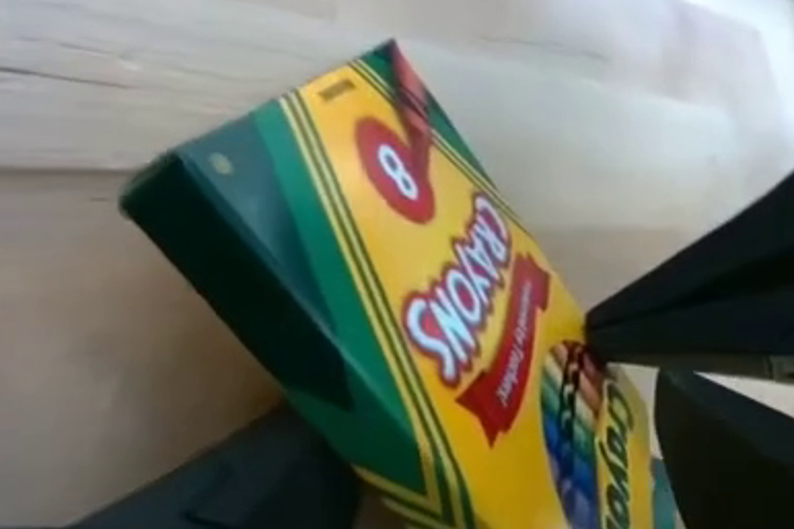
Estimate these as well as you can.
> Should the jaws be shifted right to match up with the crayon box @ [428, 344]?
nope
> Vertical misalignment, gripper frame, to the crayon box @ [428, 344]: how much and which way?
18 mm up relative to the gripper axis.
